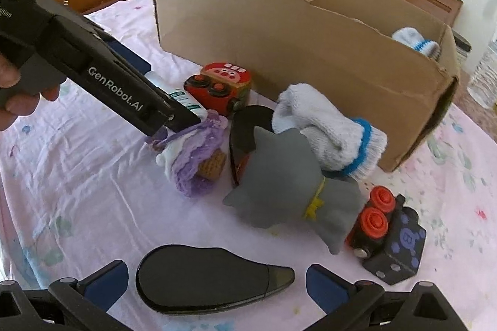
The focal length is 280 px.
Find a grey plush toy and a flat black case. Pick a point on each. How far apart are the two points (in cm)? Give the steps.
Grey plush toy: pixel (287, 183), depth ≈ 14.3 cm
Flat black case: pixel (205, 282), depth ≈ 14.7 cm
Offset across the image ≈ 6.9 cm
Depth offset = 14.7 - 14.3 = 0.4 cm
Straight-line distance = √(offset across the image² + depth offset²) = √(6.9² + 0.4²) = 6.9 cm
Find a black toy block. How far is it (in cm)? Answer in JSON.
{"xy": [388, 239], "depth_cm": 13.8}
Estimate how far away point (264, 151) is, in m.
0.149
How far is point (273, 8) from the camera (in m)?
0.164
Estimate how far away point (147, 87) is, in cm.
12.1
